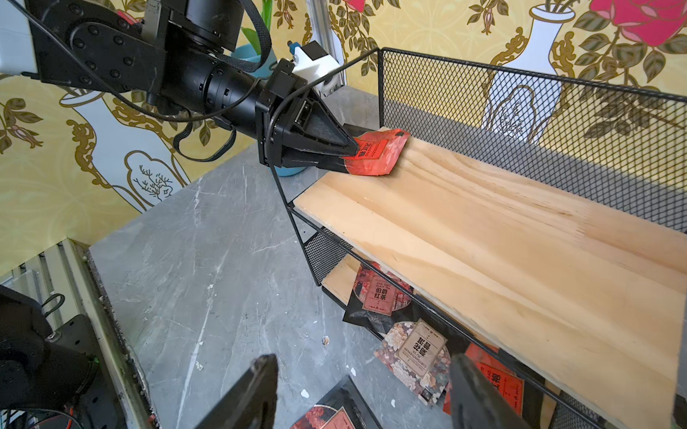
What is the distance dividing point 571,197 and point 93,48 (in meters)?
0.386

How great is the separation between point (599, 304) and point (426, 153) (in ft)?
0.612

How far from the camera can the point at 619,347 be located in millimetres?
148

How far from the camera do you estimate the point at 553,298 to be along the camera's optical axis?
0.172 metres

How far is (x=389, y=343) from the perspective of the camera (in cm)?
31.3

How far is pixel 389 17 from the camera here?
24.11 inches

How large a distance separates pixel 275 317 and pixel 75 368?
0.774 ft

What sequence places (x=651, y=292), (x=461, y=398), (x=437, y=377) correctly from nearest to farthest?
(x=461, y=398) → (x=651, y=292) → (x=437, y=377)

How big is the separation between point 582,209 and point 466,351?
0.589 feet

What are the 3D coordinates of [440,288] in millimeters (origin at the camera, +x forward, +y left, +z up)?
(190, -72, -51)

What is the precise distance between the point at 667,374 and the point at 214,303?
46.4 cm

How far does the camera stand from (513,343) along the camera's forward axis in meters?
0.160

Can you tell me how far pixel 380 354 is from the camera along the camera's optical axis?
0.310 m

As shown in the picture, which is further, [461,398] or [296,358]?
[296,358]

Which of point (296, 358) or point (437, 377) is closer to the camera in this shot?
point (437, 377)

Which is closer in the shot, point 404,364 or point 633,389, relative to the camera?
point 633,389

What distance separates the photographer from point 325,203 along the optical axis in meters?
0.264

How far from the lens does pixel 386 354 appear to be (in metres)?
0.307

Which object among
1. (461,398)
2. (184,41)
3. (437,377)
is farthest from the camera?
(437,377)

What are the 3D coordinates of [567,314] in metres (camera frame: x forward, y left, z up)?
(0.165, -0.147, -0.061)

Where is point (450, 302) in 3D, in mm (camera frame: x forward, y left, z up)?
(183, -76, -58)

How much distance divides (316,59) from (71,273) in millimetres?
550

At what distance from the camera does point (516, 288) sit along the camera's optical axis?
0.180 metres
